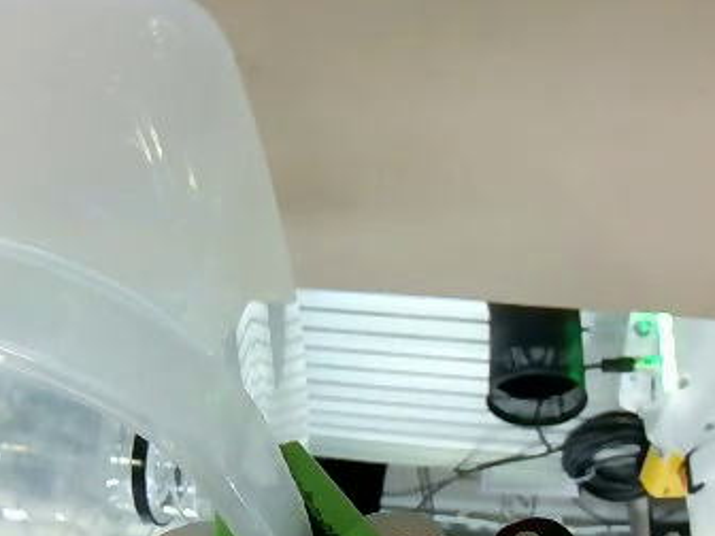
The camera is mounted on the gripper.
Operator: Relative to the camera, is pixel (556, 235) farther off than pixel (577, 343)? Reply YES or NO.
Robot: NO
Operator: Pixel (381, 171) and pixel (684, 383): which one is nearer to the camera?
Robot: pixel (381, 171)
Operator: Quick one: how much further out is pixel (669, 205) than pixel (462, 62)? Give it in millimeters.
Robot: 48
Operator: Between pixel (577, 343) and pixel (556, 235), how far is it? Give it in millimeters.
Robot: 235
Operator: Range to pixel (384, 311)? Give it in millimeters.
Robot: 679
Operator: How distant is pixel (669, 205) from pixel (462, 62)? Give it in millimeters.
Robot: 131
